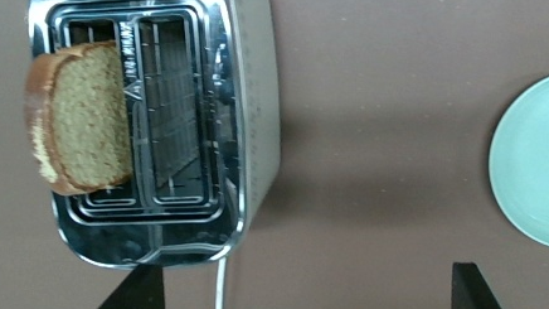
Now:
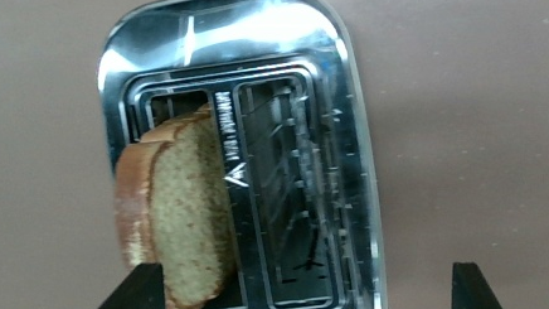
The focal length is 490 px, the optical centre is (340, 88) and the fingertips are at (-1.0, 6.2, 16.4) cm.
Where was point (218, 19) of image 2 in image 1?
out of view
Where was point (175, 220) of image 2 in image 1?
[76, 116]
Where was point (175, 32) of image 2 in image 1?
out of view
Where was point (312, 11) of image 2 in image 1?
out of view
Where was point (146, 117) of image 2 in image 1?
[64, 37]
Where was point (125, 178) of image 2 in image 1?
[34, 76]
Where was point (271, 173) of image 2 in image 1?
[172, 96]
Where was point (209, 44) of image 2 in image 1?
out of view
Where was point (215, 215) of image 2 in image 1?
[119, 124]
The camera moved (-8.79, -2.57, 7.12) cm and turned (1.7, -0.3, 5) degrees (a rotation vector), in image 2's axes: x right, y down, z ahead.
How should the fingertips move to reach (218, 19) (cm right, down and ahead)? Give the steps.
Same point in image 1: out of view, so can't triangulate
Estimated depth ≈ 27.4 cm
Right of the camera = (x − centre x) × depth / focal length = (218 − 340) × 27.4 / 490 = -6.8 cm
Down from the camera = (y − centre y) × depth / focal length = (19 − 88) × 27.4 / 490 = -3.9 cm
From the fingertips = (right, down, depth) − fingertips = (-6.8, -3.9, 27.4) − (-1.0, 6.2, 16.4) = (-5.8, -10.1, 11.0) cm
Between the fingers? no
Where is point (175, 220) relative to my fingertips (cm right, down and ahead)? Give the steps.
Same point in image 1: (76, 116)
Lens distortion: small
Corrected for the turn = (76, 116) rotated by (-1.7, 0.3, -5) degrees = (83, 153)
Shift in x = 83 − 175 = -92 px
Pixels from centre = 83 − 340 = -257 px
Depth = (focal length × move right − pixels from centre × move ahead) / shift = (490 × (-8.79) − (-257) × 7.12) / (-92) = (-4307.1 − (-1829.84)) / (-92) = -2477.26 / (-92) = 26.9 cm
Right of the camera = (x − centre x) × depth / focal length = (175 − 340) × 26.9 / 490 = -9.1 cm
Down from the camera = (y − centre y) × depth / focal length = (220 − 88) × 26.9 / 490 = 7.2 cm
From the fingertips = (right, down, depth) − fingertips = (-9.1, 7.2, 26.9) − (-1.0, 6.2, 16.4) = (-8.1, 1.0, 10.5) cm
Between the fingers? no
